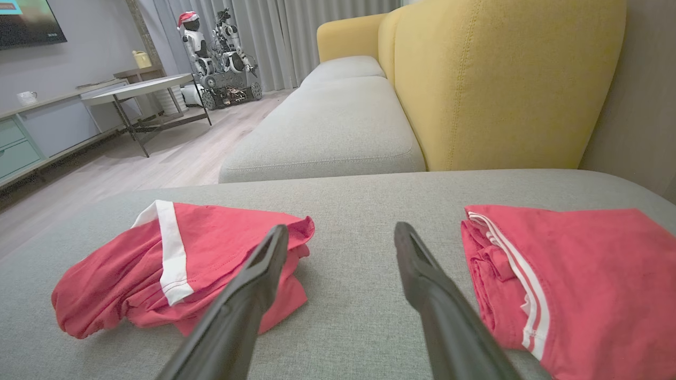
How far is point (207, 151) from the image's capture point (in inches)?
74.69

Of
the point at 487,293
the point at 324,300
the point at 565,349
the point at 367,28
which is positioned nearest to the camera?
the point at 565,349

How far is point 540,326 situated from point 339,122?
703 millimetres

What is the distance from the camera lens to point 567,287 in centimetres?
21.0

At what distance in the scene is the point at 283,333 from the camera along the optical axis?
0.23 meters

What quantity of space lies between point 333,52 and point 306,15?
0.98 m

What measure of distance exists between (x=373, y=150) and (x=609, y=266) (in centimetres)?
50.2

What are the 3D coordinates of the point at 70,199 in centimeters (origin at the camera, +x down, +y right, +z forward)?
(5.0, -157.8, 149.7)

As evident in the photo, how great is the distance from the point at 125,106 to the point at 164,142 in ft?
2.50

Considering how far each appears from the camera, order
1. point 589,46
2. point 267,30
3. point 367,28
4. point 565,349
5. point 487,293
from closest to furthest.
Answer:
point 565,349, point 487,293, point 589,46, point 367,28, point 267,30

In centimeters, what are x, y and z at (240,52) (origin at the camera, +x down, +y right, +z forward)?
(-160.0, -113.5, 316.5)

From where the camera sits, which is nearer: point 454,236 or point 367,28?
point 454,236

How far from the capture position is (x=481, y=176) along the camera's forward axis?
0.44 m

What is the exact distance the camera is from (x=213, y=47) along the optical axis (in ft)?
10.61

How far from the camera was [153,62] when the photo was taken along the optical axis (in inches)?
112.98

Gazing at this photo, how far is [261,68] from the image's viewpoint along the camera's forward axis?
361.6 centimetres

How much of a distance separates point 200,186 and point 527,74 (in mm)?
660

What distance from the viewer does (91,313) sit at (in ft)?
0.76

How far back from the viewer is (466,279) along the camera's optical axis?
25.4 centimetres

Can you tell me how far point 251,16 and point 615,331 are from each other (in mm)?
4056

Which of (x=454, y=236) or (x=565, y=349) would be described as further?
(x=454, y=236)

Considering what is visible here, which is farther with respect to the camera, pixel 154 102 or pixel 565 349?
pixel 154 102

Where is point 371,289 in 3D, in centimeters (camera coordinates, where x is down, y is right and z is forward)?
(10.0, 3.4, 25.7)
